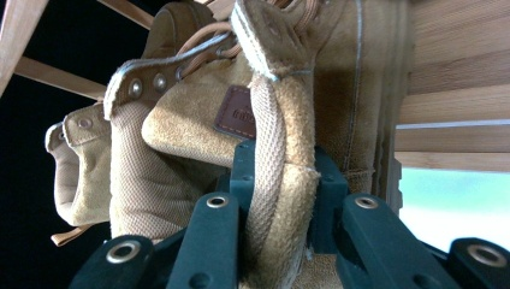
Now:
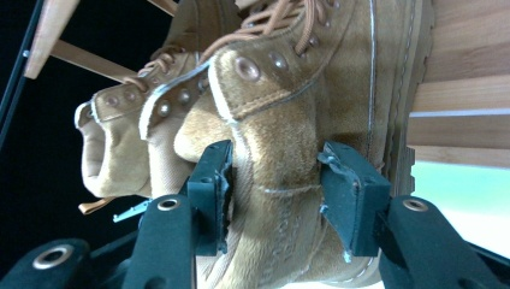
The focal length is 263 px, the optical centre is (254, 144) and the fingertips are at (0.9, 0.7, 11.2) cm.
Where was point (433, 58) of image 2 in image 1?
[415, 70]
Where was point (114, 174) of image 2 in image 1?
[90, 200]
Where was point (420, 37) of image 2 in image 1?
[404, 51]
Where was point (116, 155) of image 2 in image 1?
[91, 181]
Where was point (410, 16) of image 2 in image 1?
[395, 29]
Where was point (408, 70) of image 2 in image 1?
[395, 78]
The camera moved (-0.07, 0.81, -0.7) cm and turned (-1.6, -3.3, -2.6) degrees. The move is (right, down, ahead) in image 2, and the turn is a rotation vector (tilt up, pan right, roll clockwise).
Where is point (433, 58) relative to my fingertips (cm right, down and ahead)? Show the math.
Same point in image 1: (415, 70)
Lens distortion: small
Without the rotation = (415, 70) rotated by (1.6, 3.3, 2.6) degrees = (442, 67)
Disparity in x = 442 - 433 = 9 px, too small to triangulate
Depth by eye ≈ 16.8 cm
Right of the camera ≈ 11.6 cm
Down from the camera ≈ -5.6 cm
Offset = (right, down, depth) - fingertips = (11.6, -5.6, 16.8) - (0.9, 0.7, 11.2) = (10.7, -6.3, 5.6) cm
If I closed now, would that point be between the fingertips? no
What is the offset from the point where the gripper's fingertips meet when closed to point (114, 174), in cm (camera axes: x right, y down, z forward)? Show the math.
Same point in image 1: (90, 200)
Lens distortion: small
Without the rotation = (90, 200) rotated by (1.6, 3.3, 2.6) degrees = (109, 184)
Disparity in y = 184 - 174 = 10 px
Pixels from centre = 184 - 144 = 40 px
Depth = (focal length * move down - pixels from centre * move ahead) / disparity = (263 * 0.81 - 40 * (-0.7)) / 10 = (213.03 - (-28)) / 10 = 241.03 / 10 = 24.1 cm
Right of the camera = (x - centre x) * depth / focal length = (114 - 254) * 24.1 / 263 = -12.8 cm
Down from the camera = (y - centre y) * depth / focal length = (174 - 144) * 24.1 / 263 = 2.7 cm
Offset = (right, down, depth) - fingertips = (-12.8, 2.7, 24.1) - (0.9, 0.7, 11.2) = (-13.7, 2.0, 12.9) cm
If I closed now, would that point be between the fingertips? no
